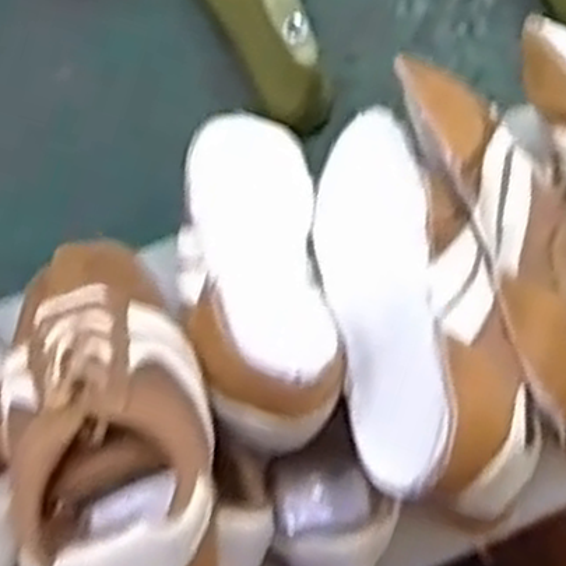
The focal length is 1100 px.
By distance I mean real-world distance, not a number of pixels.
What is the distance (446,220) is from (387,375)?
91 millimetres

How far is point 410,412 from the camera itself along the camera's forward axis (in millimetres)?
525

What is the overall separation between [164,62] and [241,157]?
179 millimetres

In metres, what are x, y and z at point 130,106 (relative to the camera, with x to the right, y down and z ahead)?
(-0.108, -0.125, 0.779)

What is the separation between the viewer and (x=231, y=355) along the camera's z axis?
1.741 feet

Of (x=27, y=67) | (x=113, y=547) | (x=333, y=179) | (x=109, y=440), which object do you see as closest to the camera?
(x=113, y=547)

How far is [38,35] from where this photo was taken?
79.8 centimetres

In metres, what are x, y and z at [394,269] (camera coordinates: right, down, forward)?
(0.058, -0.008, 0.575)

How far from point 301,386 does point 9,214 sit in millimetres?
316

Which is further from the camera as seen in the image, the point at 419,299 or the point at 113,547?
the point at 419,299

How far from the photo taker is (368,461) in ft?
1.733

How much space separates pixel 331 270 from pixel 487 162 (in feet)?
0.336

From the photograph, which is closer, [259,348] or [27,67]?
[259,348]

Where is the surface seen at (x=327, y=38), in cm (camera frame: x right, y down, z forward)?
(3.3, -18.0, 80.2)

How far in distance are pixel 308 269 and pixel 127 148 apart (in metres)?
0.229

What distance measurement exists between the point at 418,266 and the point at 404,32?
0.301 metres

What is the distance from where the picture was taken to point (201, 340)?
1.787ft

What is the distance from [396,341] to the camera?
0.554 m

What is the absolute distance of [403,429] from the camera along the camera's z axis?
1.716 ft

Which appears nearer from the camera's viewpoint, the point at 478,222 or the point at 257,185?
the point at 478,222

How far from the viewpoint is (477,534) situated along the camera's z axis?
24.66 inches

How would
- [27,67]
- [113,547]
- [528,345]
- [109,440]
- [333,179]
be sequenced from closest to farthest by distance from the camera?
[113,547] → [109,440] → [528,345] → [333,179] → [27,67]

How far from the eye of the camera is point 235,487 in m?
0.572
